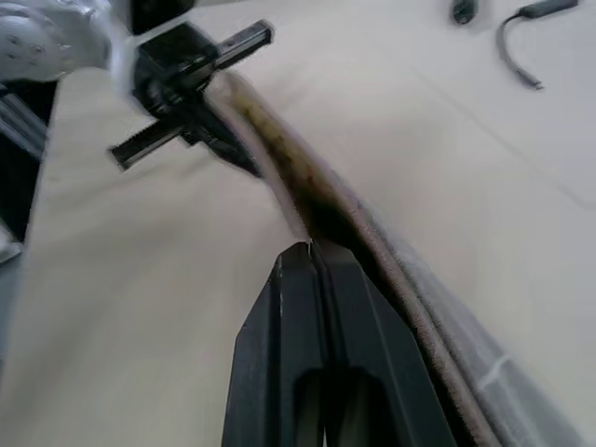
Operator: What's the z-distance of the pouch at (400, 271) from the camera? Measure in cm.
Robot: 8.5 cm
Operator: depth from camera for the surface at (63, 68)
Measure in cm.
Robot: 27.3 cm
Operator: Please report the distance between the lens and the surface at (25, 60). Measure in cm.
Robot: 26.1 cm
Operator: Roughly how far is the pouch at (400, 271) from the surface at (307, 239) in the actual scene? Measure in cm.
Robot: 2.7 cm
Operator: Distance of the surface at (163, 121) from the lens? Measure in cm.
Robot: 22.9 cm
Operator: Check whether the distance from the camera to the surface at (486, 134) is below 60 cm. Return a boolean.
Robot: true
